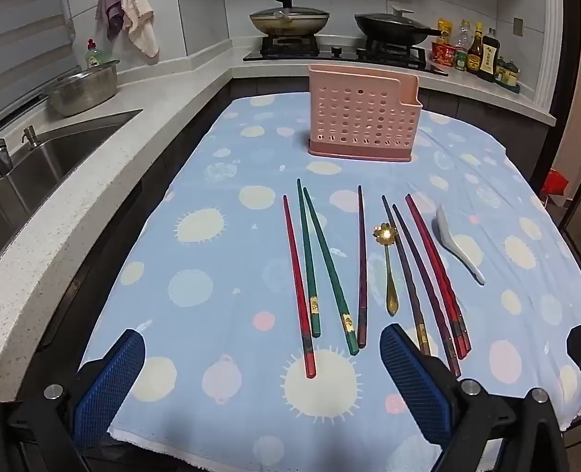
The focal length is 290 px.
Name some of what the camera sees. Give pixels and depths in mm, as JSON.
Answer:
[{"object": "pink holder", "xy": [364, 117], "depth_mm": 414}, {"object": "white ceramic spoon", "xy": [447, 238], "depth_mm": 317}, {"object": "single red chopstick", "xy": [298, 289], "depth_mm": 278}, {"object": "tabletop", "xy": [213, 296], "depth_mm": 273}, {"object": "small gold spoon", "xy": [387, 263], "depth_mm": 304}]

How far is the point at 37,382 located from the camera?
179 mm

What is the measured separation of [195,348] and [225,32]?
1.431 metres

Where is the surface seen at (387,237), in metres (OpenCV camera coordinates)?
(0.113, 0.001, 0.322)

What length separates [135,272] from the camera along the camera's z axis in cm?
29.4

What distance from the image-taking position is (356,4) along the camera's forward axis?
103.4 cm

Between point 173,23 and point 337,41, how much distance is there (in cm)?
81.4

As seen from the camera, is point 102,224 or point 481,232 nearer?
point 102,224

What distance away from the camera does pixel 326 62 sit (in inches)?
32.79

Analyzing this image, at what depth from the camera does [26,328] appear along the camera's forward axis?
177mm

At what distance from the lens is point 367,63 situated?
0.837 metres

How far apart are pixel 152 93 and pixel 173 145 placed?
11.27 inches

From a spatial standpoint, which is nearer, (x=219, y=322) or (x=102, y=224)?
(x=219, y=322)

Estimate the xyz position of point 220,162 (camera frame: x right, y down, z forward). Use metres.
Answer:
(-0.112, -0.120, 0.449)

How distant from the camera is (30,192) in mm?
512

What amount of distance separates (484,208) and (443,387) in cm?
41.9

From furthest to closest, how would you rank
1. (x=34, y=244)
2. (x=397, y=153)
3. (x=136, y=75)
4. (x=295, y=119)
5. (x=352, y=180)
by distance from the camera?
(x=136, y=75) → (x=295, y=119) → (x=397, y=153) → (x=352, y=180) → (x=34, y=244)

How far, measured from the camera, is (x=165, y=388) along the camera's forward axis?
202 millimetres
